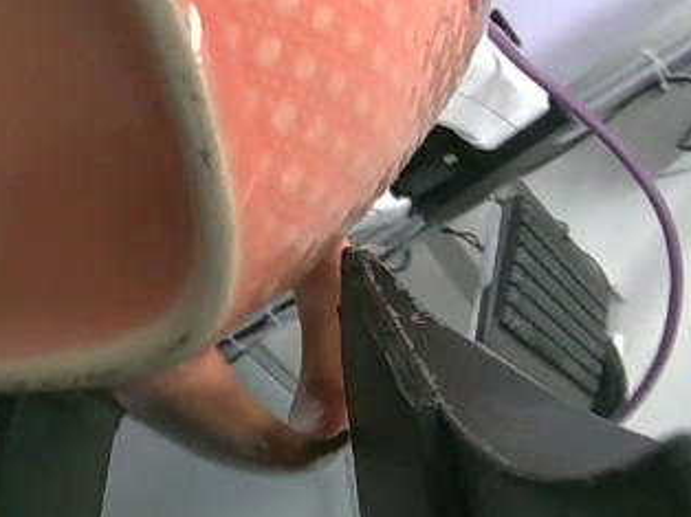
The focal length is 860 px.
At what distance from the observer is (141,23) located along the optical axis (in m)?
0.061

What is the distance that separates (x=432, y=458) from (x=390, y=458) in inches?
0.89

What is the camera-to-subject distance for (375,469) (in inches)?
4.47

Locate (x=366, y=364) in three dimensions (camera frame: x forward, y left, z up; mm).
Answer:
(122, -3, -14)

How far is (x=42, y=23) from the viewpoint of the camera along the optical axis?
62mm

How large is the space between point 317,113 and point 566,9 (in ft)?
2.772

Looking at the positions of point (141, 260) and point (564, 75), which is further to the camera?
point (564, 75)

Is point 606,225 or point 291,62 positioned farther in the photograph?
point 606,225

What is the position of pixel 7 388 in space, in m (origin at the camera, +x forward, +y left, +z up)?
(0.083, 0.033, -0.013)

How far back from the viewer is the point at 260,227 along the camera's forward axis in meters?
0.073

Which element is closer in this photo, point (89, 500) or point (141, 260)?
point (141, 260)

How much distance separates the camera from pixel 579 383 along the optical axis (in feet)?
3.159

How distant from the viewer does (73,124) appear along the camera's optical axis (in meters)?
0.066

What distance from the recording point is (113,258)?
7.2cm

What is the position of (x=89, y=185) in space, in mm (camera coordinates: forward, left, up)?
(69, 21, 6)

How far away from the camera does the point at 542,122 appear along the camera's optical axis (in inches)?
21.43

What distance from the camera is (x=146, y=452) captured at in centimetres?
76.2

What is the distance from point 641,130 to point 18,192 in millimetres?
860

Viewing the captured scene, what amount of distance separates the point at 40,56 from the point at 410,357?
54 mm

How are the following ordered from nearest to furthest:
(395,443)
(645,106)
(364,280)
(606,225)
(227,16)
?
(227,16) < (395,443) < (364,280) < (645,106) < (606,225)

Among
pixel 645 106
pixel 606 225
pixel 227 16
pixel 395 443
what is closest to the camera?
pixel 227 16

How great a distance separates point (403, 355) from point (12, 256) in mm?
46
